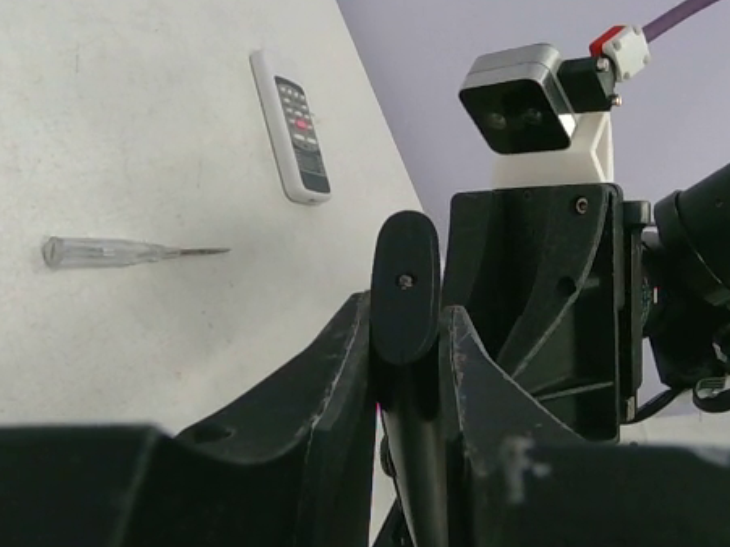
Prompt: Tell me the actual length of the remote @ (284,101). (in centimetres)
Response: 13.6 centimetres

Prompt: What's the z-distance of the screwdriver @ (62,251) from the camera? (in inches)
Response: 11.7 inches

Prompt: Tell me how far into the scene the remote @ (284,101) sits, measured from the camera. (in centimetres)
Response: 52.8 centimetres

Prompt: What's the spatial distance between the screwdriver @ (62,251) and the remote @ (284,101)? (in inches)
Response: 10.5 inches

